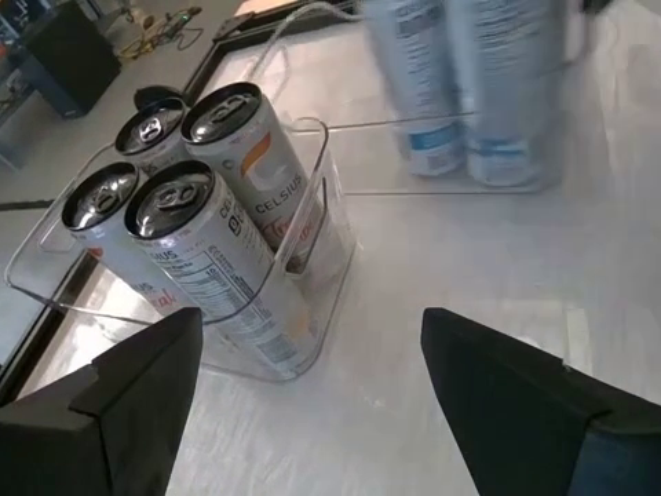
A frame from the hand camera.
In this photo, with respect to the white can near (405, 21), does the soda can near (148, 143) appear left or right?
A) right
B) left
B) left
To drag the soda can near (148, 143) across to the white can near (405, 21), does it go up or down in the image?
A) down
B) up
B) up
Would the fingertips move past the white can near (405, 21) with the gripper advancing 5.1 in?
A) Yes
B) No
B) No
